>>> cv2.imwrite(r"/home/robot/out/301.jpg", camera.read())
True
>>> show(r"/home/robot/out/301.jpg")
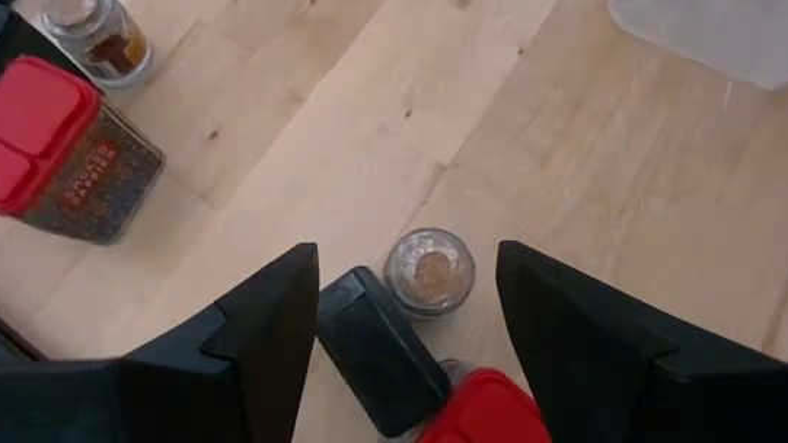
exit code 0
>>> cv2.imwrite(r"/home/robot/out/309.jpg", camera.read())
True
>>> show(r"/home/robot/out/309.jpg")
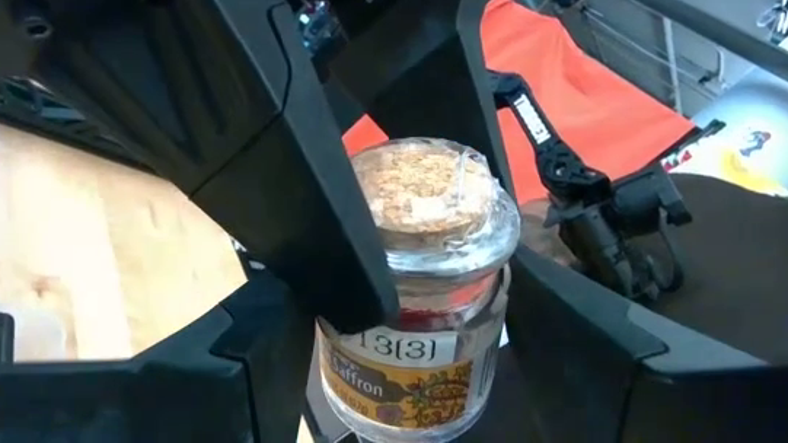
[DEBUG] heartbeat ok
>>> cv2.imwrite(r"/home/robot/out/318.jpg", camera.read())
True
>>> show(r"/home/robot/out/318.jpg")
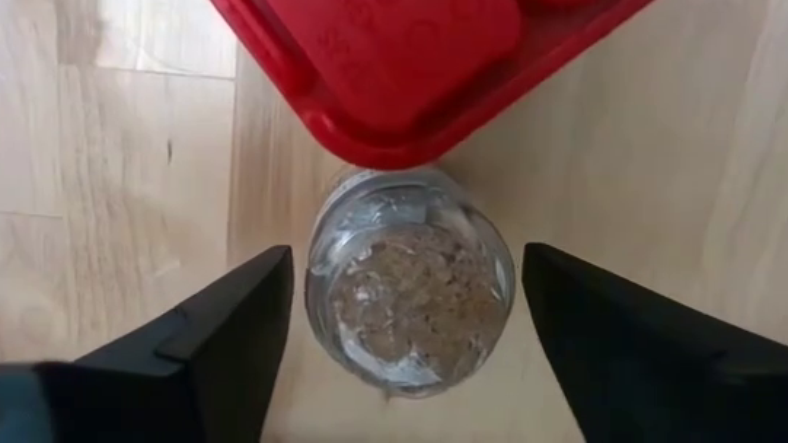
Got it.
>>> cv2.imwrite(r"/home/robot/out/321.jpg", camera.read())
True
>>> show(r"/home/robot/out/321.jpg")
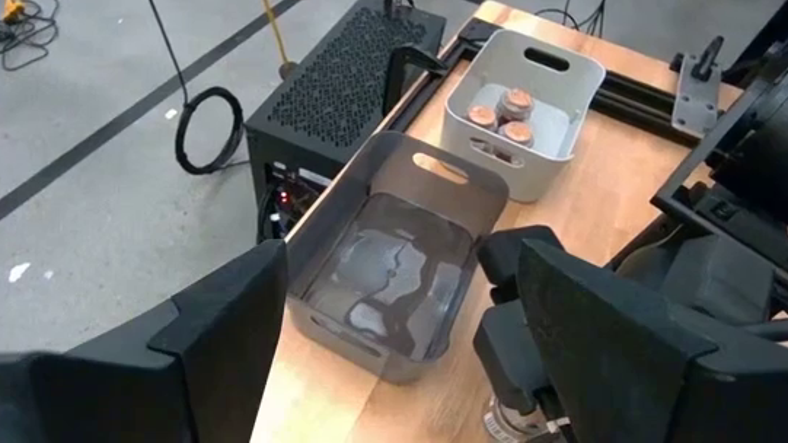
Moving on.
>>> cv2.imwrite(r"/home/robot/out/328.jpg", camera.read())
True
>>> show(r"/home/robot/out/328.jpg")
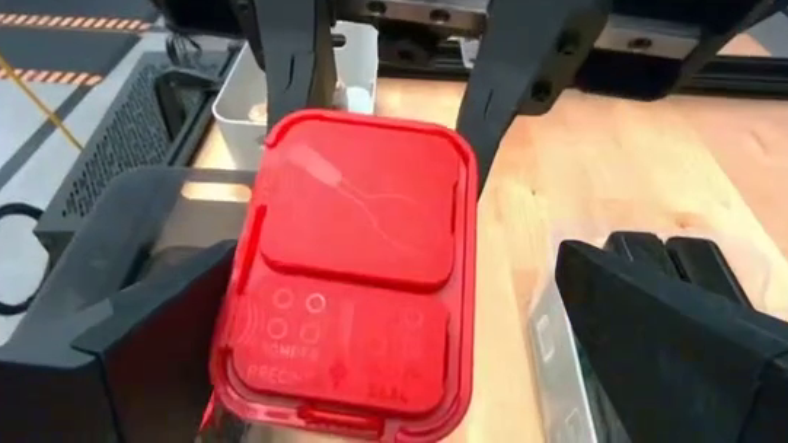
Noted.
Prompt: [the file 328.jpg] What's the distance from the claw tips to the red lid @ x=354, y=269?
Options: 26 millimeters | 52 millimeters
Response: 26 millimeters

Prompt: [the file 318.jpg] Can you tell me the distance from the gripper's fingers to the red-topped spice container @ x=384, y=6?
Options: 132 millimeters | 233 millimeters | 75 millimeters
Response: 75 millimeters

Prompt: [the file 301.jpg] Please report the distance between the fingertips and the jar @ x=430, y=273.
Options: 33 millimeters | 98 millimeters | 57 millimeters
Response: 98 millimeters

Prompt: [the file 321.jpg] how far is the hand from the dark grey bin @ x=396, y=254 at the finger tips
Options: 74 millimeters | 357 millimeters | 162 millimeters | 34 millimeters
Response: 357 millimeters

